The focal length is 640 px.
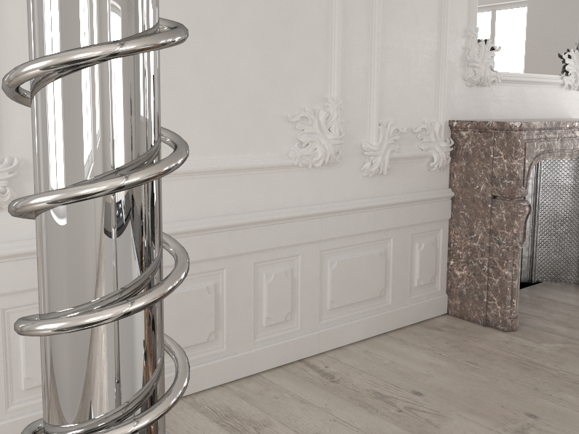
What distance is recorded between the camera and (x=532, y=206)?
486 cm

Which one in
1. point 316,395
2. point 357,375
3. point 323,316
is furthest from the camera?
point 323,316

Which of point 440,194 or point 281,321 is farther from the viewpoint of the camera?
point 440,194

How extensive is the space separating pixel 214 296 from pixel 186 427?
0.59 meters

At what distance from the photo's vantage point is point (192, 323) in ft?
9.65

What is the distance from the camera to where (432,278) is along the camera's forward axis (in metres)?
4.05

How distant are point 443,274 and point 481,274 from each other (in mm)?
255

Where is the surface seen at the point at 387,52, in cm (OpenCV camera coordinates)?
(54, -91, 354)

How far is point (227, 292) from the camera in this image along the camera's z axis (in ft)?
10.0

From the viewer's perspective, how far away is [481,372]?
329 cm

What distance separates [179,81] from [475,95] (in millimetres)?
2167

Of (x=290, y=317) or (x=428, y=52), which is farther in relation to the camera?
(x=428, y=52)

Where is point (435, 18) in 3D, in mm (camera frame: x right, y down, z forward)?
(866, -1174, 3762)

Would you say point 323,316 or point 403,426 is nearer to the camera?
point 403,426

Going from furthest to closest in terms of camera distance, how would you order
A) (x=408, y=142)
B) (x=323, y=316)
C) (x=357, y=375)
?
(x=408, y=142) > (x=323, y=316) > (x=357, y=375)

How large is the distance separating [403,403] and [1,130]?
6.68 feet

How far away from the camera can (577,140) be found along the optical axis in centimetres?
406

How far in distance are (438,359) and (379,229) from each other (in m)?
0.77

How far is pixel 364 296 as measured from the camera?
3658 millimetres

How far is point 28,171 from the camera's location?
240 cm

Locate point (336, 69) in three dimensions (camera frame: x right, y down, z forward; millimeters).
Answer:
(240, -759, 3280)

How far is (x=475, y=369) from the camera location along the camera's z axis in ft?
10.9

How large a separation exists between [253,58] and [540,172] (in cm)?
276
